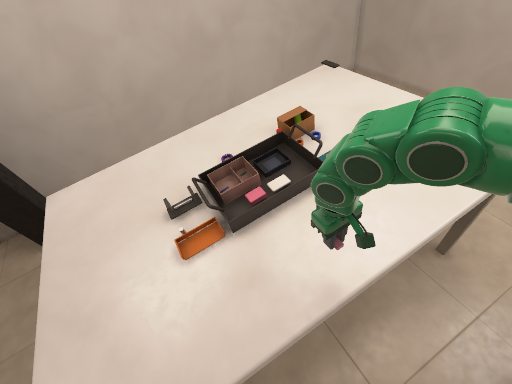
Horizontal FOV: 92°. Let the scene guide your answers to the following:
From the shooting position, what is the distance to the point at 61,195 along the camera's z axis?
1.144 m

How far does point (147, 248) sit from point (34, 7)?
165.6 centimetres

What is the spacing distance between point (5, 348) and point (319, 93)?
7.789ft

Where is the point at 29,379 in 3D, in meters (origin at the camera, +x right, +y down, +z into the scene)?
(-1.245, 1.031, 1.356)

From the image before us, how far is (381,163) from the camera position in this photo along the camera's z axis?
0.303 metres

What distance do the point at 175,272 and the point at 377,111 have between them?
704 mm

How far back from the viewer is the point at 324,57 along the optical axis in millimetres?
2649

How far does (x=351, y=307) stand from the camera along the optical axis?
129.1 centimetres

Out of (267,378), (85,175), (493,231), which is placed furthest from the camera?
(85,175)

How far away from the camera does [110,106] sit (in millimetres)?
1915

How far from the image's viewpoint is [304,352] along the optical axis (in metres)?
1.202

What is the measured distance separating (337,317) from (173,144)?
1.221 metres

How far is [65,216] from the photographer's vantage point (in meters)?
1.043

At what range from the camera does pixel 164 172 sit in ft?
3.649

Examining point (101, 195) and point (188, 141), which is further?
point (188, 141)

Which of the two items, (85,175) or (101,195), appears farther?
(85,175)

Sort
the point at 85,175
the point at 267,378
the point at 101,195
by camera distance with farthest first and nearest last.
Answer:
1. the point at 85,175
2. the point at 267,378
3. the point at 101,195

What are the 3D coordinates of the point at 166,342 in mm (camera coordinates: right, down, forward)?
(-234, 394, 646)

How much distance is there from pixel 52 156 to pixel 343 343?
2360 millimetres

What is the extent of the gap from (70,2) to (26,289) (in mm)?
1920

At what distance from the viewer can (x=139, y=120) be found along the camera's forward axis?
82.03 inches

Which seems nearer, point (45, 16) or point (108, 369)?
point (108, 369)

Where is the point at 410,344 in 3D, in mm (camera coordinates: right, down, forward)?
(717, 708, 1146)
